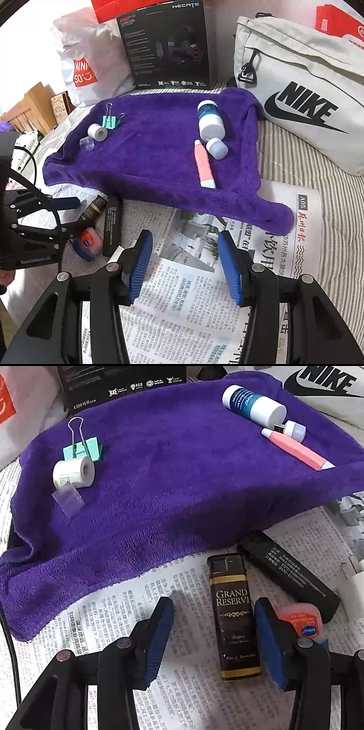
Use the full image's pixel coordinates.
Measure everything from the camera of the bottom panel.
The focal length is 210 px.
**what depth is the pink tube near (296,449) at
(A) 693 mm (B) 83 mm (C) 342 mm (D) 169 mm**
(D) 169 mm

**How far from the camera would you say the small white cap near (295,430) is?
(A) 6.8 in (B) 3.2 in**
(A) 6.8 in

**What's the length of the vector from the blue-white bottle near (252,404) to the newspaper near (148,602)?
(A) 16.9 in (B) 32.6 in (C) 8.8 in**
(C) 8.8 in

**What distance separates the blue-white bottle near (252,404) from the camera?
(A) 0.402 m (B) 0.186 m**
(B) 0.186 m

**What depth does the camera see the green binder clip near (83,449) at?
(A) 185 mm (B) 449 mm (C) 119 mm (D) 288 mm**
(A) 185 mm

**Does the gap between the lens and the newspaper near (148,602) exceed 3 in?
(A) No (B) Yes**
(B) Yes

